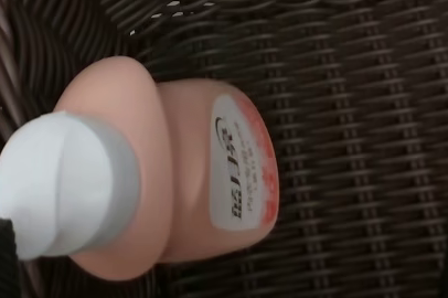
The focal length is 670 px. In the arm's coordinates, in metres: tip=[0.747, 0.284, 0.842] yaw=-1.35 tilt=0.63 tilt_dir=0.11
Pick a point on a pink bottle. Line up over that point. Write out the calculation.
Pink bottle: at (183, 185)
Going straight down, the gripper lands at: (207, 234)
Error right in the picture ≈ -0.007 m
Error up in the picture ≈ 0.012 m
Picture right, in the arm's axes = (cos(yaw), sin(yaw)) = (cos(-1.35), sin(-1.35)) = (0.219, -0.976)
Picture up, in the arm's axes = (-sin(yaw), cos(yaw)) = (0.976, 0.219)
Move = error right * picture right + error up * picture up = -0.007 * (0.219, -0.976) + 0.012 * (0.976, 0.219) = (0.010, 0.009) m
New position = tip + move = (0.747, 0.284) + (0.010, 0.009) = (0.757, 0.293) m
Distance to move = sqrt(0.010^2 + 0.009^2) = 0.013 m
Lined up to begin with (within 0.02 m)? 0.013 < 0.02, so yes
